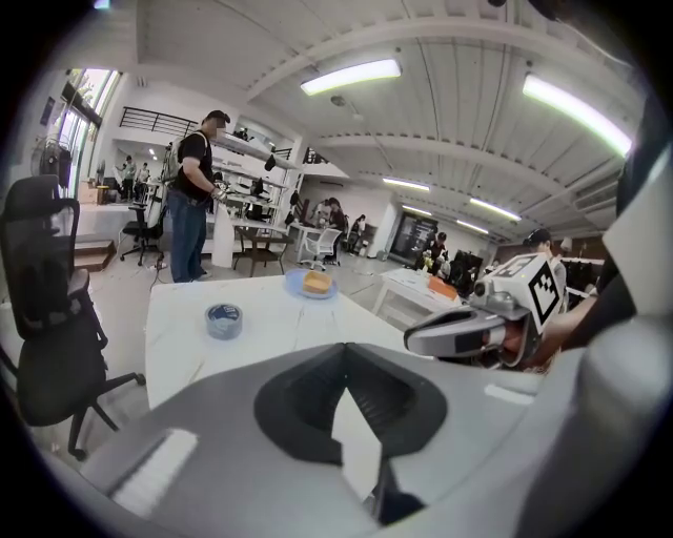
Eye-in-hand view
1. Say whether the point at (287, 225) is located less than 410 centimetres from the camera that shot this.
yes
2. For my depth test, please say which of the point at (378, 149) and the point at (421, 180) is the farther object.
the point at (421, 180)
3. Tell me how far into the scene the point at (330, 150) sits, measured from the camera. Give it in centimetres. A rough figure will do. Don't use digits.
three hundred sixty-eight centimetres
